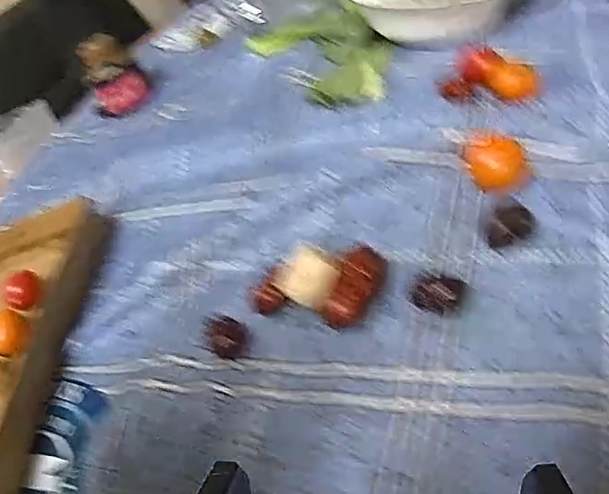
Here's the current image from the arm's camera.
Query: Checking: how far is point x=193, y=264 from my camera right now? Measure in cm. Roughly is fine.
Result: around 35 cm
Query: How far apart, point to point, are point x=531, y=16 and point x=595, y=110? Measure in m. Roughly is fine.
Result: around 0.17 m
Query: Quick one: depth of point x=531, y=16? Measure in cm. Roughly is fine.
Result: around 43 cm
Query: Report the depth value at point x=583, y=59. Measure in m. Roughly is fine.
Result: around 0.33 m
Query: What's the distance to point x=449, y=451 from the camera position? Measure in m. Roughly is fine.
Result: around 0.21 m
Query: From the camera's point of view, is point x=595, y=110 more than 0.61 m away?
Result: nope
